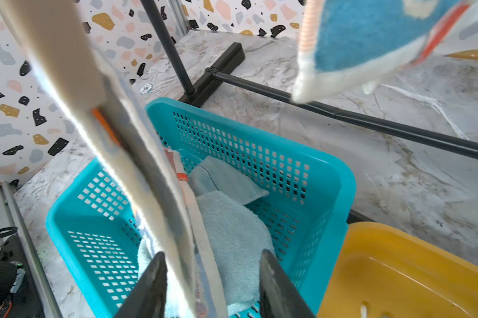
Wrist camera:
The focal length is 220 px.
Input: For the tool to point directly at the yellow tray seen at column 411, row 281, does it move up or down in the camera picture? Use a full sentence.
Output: Going by the hand-eye camera, the hand must shift toward the yellow tray down.
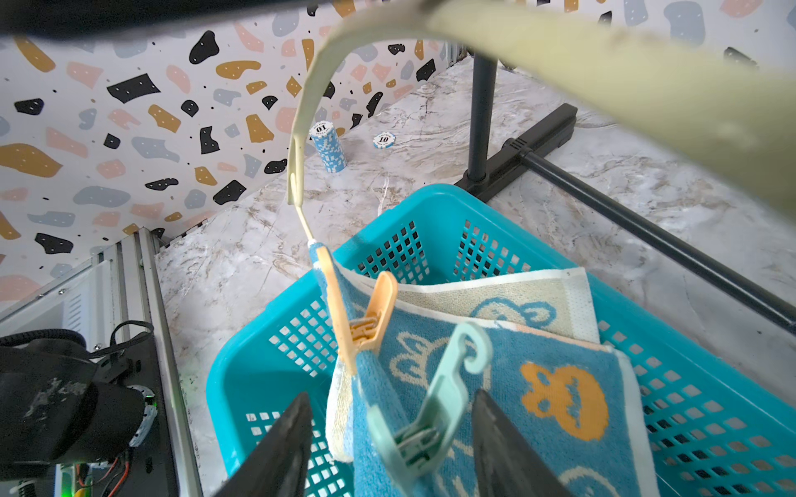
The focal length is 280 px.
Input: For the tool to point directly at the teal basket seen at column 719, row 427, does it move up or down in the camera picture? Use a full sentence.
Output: Going by the hand-eye camera, the hand must shift toward the teal basket down.
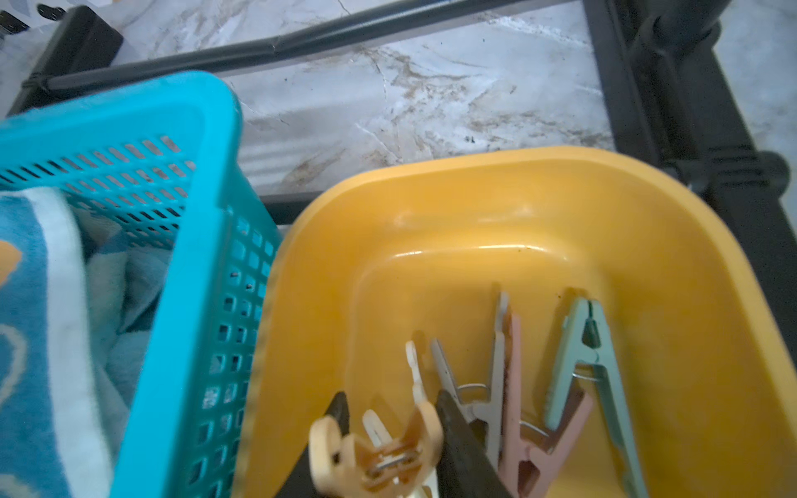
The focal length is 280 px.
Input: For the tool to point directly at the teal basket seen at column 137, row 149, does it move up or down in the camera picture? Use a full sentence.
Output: Going by the hand-eye camera, the hand must shift toward the teal basket up.
